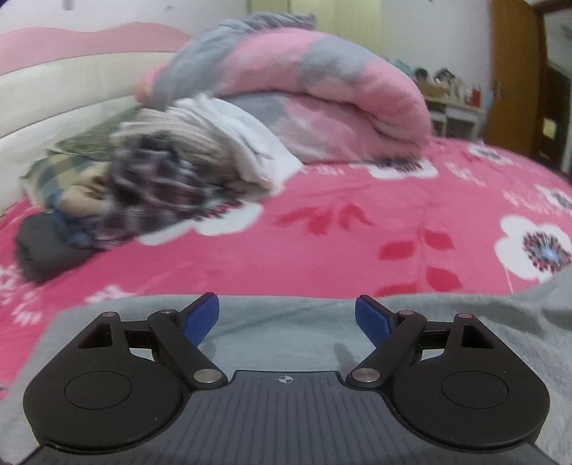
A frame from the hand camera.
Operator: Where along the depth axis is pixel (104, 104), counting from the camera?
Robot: 68.6 cm
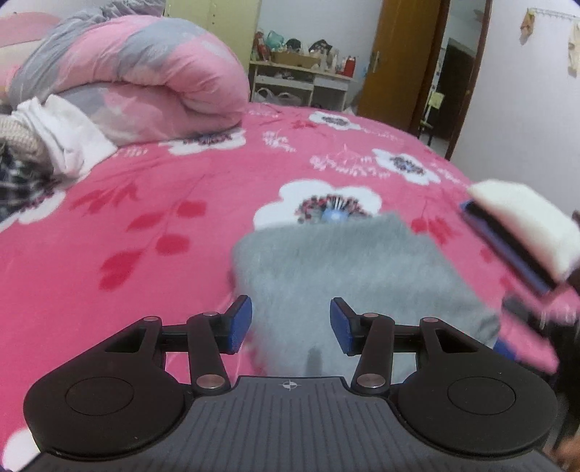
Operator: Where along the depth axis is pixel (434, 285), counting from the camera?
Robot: 27.3 cm
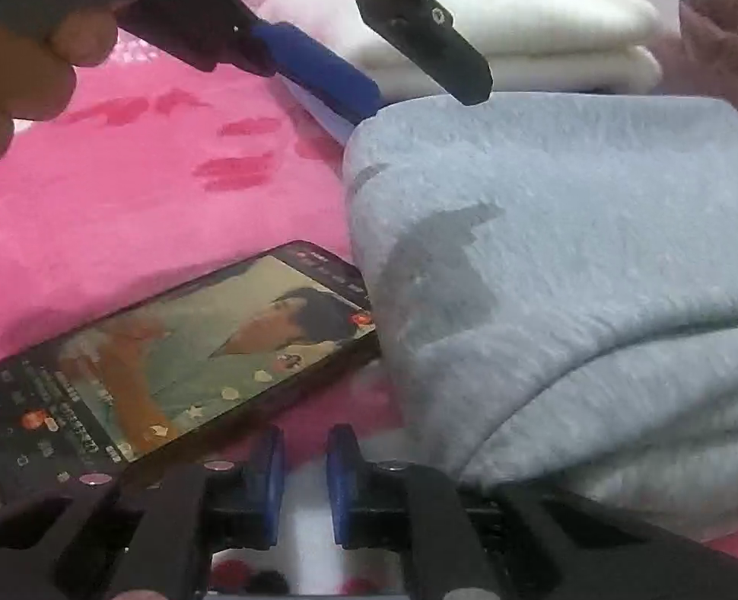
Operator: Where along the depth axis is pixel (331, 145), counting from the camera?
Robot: 35.7 cm
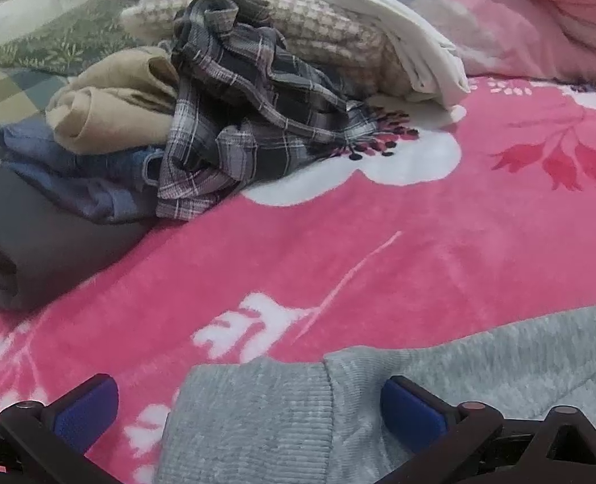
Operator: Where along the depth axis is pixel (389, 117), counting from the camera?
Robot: 39.2 cm
